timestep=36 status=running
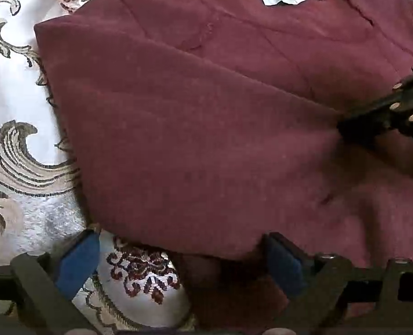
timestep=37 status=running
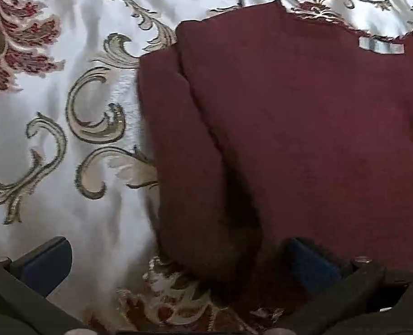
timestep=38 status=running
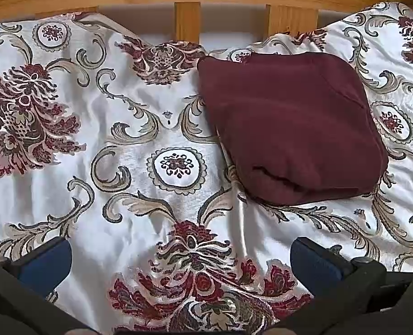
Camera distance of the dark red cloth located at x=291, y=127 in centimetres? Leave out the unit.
34.3
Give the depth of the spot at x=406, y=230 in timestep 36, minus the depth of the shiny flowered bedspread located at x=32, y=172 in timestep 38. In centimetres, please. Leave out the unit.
-13.8
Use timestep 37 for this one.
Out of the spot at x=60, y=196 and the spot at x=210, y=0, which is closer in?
spot at x=60, y=196
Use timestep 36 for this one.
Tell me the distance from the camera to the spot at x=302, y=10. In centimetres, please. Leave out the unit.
32.1
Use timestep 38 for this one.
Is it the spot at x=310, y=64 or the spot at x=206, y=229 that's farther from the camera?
spot at x=310, y=64
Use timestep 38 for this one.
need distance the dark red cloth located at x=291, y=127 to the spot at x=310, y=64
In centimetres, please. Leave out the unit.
17.2
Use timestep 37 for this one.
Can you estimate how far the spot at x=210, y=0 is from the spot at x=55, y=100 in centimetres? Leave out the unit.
21.1
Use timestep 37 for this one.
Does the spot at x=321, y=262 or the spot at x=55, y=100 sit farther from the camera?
spot at x=55, y=100
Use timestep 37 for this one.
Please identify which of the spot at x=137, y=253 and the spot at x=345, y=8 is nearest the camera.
spot at x=137, y=253
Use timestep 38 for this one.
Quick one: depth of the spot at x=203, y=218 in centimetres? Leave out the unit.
32.2
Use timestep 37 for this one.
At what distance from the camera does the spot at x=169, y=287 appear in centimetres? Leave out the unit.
16.6
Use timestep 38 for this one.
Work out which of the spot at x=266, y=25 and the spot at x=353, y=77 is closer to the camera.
spot at x=353, y=77
